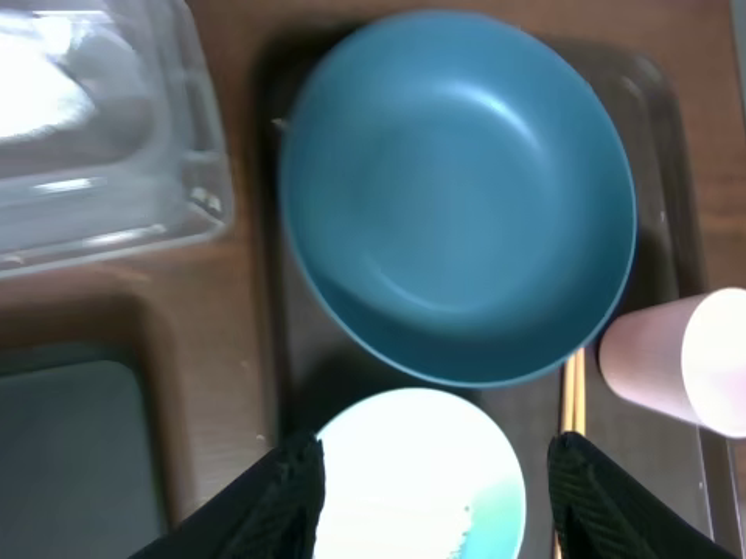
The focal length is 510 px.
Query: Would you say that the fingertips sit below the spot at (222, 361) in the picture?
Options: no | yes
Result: yes
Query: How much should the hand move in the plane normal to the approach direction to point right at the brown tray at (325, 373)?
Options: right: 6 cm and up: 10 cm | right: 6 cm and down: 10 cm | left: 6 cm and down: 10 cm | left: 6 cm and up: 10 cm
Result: left: 6 cm and down: 10 cm
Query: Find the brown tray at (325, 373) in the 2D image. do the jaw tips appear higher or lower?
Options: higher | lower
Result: lower
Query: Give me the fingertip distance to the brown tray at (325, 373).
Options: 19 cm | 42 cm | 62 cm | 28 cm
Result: 19 cm
